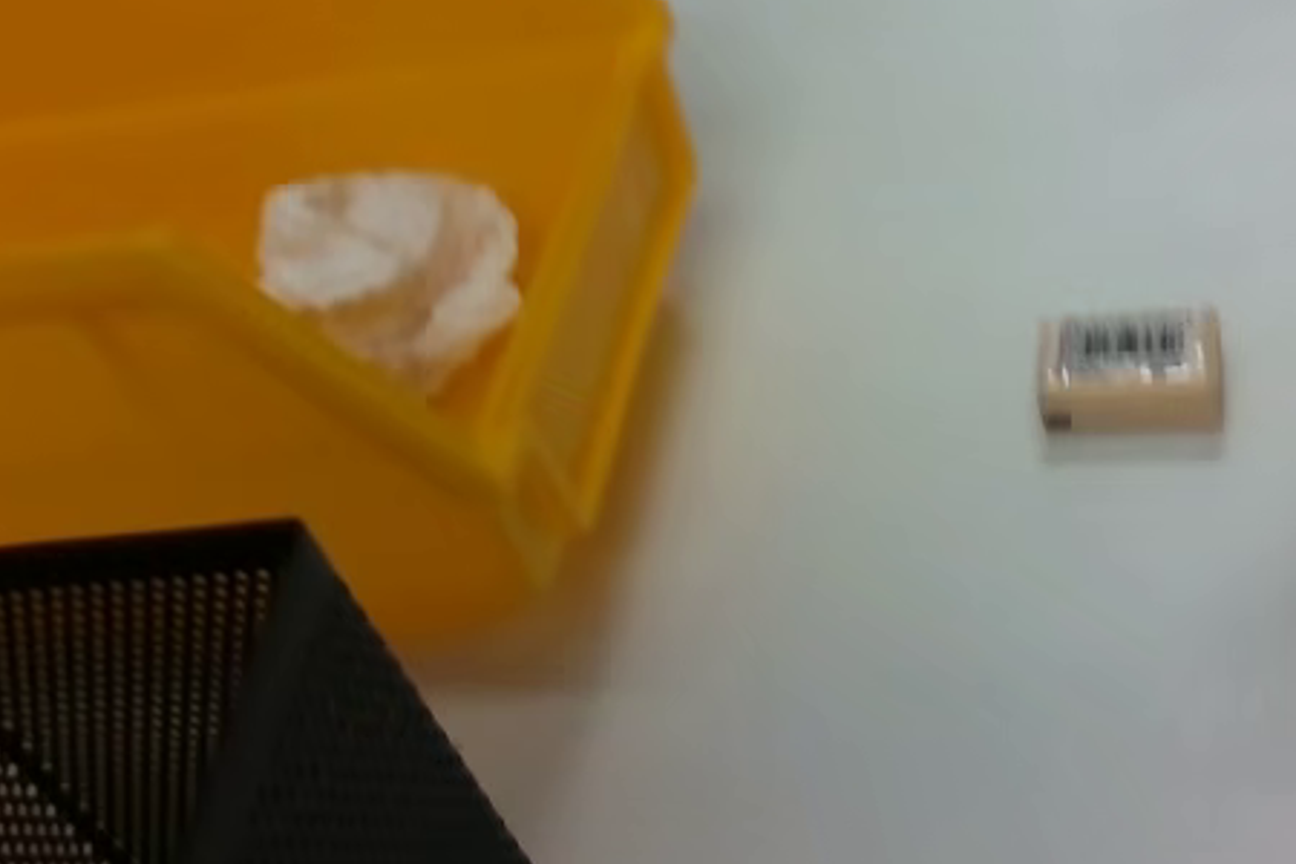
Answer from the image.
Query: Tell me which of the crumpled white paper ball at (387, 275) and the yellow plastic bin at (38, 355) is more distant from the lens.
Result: The crumpled white paper ball.
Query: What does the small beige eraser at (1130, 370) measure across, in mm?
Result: 32mm.
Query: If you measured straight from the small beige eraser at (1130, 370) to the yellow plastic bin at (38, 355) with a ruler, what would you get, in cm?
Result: 19.3cm.
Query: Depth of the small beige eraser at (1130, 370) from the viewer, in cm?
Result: 32.5cm.
